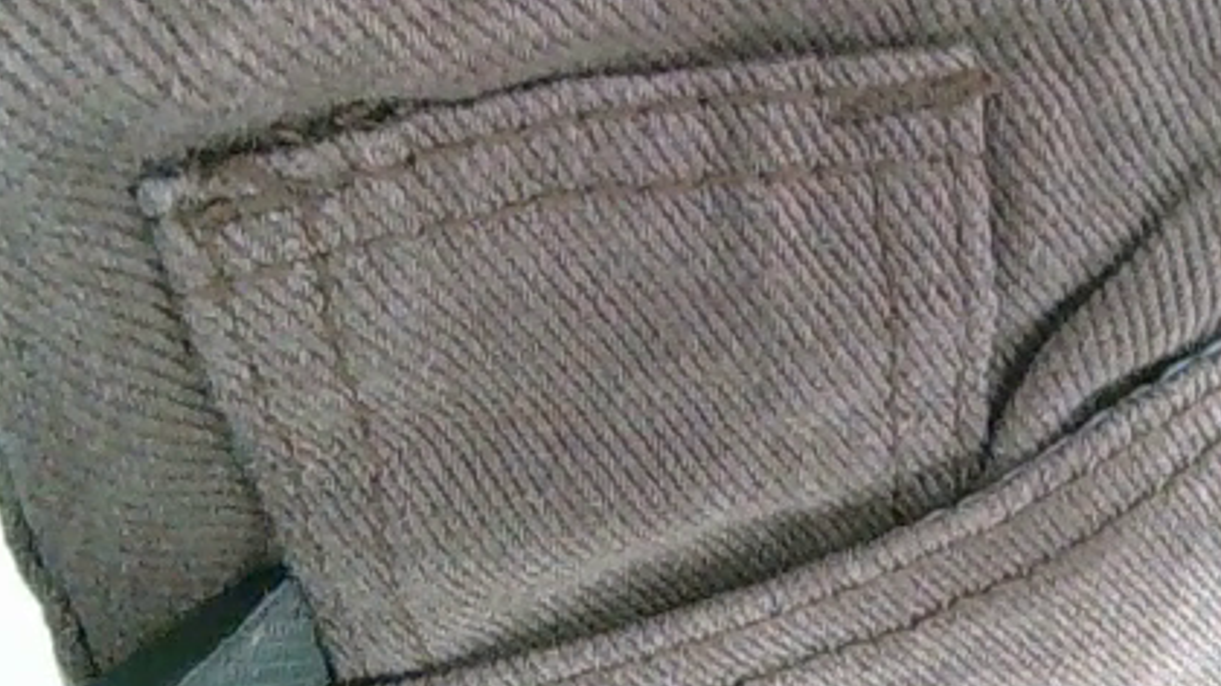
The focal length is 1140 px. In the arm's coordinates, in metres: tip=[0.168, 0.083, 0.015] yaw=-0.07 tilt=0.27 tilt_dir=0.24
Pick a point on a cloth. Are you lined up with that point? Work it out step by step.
Cloth: at (763, 123)
Where the gripper would land: (770, 616)
Error right in the picture ≈ 0.001 m
Error up in the picture ≈ 0.043 m
Picture right, in the arm's axes = (cos(yaw), sin(yaw)) = (cos(-0.07), sin(-0.07)) = (0.998, -0.070)
Picture up, in the arm's axes = (-sin(yaw), cos(yaw)) = (0.070, 0.998)
Move = error right · picture right + error up · picture up = 0.001 · (0.998, -0.070) + 0.043 · (0.070, 0.998) = (0.004, 0.043) m
Goal = tip + move = (0.168, 0.083) + (0.004, 0.043) = (0.172, 0.126) m
Distance to move = √(0.004² + 0.043²) = 0.043 m
Lined up (within 0.02 m)? 0.043 ≥ 0.02, so no
